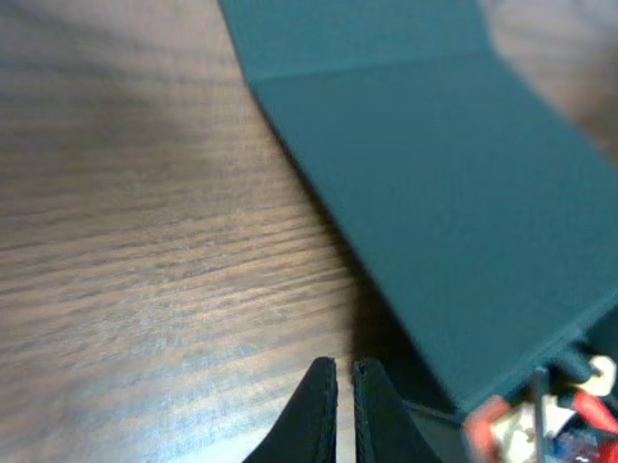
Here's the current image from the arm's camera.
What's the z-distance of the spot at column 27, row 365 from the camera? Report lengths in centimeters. 16.4cm
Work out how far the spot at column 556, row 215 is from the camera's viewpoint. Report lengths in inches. 8.6in
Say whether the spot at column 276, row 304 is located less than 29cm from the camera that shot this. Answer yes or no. Yes
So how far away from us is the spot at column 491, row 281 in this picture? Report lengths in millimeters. 182mm
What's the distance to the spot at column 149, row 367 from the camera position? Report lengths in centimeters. 18.0cm
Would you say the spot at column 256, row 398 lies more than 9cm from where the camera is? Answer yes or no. Yes
